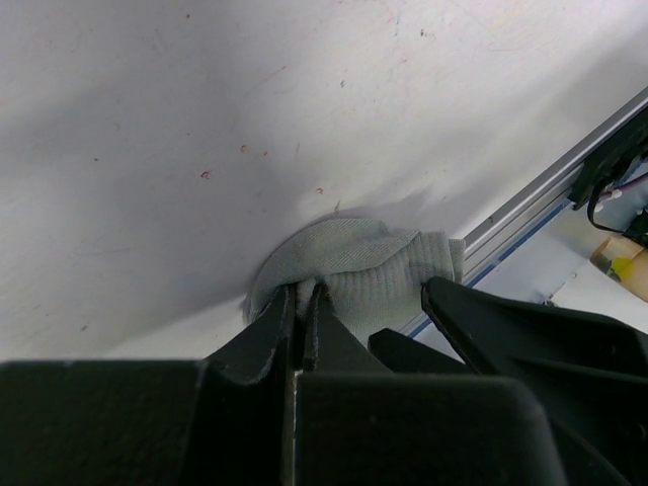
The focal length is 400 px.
Find the distance between the spot at (134, 164) and the camera. A rough figure will do.
Its depth is about 88 millimeters.

Using depth, how far is the spot at (499, 116) from the spot at (142, 132)? A rough figure will do.
That's roughly 152 millimeters.

Is it the case that the spot at (499, 116) is closer to the camera than the spot at (353, 24)?
No.

Is the spot at (213, 80) farther from the camera than the spot at (458, 404)?
Yes.

